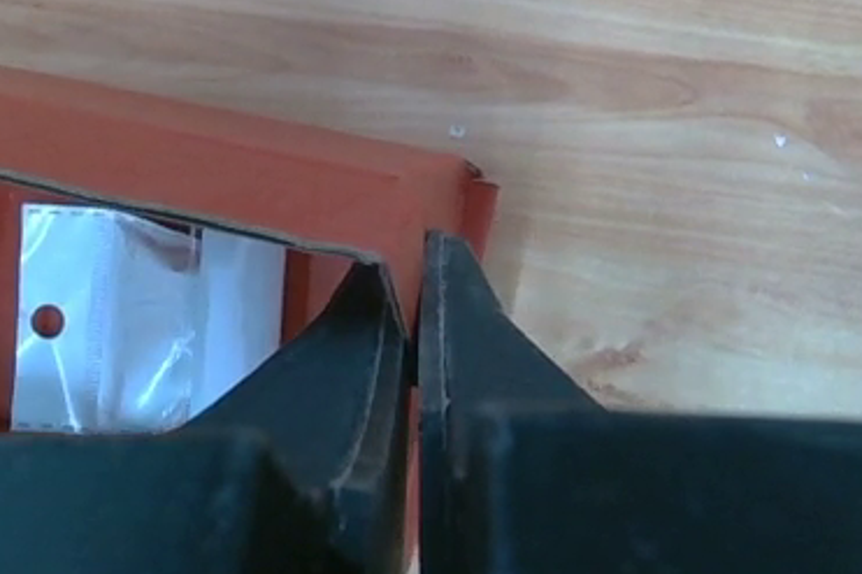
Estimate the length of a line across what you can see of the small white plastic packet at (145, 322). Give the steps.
Physical size ~ 5.7 cm
Edges: (19, 316), (276, 329)
Size in the image = sqrt((276 - 19)**2 + (329 - 316)**2) = 257 px
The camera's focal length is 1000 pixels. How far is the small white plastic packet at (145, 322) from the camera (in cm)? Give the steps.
Distance = focal length * physical size / size in the image = 1000 * 5.7 / 257 = 22.2 cm
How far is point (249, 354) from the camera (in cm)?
21.2
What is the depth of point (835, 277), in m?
0.21
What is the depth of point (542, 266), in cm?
21.6
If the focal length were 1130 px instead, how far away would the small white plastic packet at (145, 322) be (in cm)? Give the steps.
Distance = focal length * physical size / size in the image = 1130 * 5.7 / 257 = 25.1 cm
